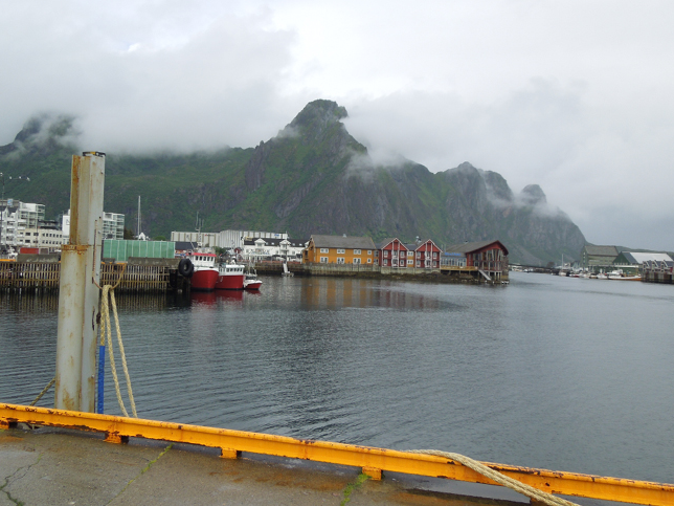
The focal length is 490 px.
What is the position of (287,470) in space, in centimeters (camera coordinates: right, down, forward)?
(-72, 315, 723)

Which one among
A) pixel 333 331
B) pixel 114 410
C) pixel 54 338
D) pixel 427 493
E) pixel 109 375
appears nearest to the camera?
pixel 427 493

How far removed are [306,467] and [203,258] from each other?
6312 centimetres

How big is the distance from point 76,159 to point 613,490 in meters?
10.3

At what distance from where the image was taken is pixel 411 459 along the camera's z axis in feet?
23.4

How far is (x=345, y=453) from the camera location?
7.29 metres

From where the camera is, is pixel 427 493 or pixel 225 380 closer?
pixel 427 493

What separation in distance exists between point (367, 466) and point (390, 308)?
47.1 meters

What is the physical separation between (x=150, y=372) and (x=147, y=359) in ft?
8.43

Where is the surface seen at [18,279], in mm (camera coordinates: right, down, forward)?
(-35350, 2943, 53428)

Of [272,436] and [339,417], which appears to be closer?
[272,436]

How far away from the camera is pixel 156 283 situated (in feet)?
192

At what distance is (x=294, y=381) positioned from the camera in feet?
69.3

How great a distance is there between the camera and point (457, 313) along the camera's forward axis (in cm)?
5207

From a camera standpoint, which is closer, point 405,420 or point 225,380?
point 405,420

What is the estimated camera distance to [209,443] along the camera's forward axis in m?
7.60

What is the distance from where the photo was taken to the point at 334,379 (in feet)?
72.0

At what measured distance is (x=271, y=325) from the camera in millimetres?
37311

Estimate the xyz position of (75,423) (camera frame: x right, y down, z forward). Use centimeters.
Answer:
(-438, 286, 821)

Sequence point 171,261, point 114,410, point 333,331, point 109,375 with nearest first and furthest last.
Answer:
point 114,410 < point 109,375 < point 333,331 < point 171,261

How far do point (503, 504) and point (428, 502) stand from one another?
3.43ft

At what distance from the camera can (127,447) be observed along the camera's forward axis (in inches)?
302

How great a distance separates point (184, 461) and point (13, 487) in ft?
7.04
